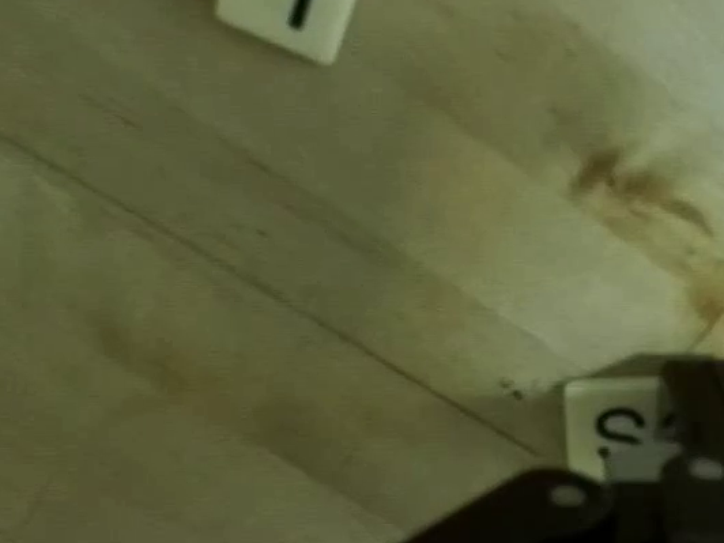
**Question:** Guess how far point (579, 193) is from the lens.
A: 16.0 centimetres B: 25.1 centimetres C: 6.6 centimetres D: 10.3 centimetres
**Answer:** A: 16.0 centimetres

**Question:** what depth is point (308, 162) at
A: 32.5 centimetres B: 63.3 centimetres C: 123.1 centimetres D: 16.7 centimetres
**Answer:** D: 16.7 centimetres

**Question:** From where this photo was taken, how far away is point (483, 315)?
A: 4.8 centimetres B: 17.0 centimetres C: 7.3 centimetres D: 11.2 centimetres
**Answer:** B: 17.0 centimetres

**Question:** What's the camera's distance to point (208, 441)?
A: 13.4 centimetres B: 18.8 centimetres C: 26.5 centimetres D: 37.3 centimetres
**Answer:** B: 18.8 centimetres

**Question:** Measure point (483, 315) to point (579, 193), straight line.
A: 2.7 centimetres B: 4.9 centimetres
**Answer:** A: 2.7 centimetres

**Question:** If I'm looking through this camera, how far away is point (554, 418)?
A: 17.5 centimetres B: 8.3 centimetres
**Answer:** A: 17.5 centimetres

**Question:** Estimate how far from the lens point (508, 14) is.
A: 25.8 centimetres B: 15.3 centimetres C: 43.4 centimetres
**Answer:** B: 15.3 centimetres

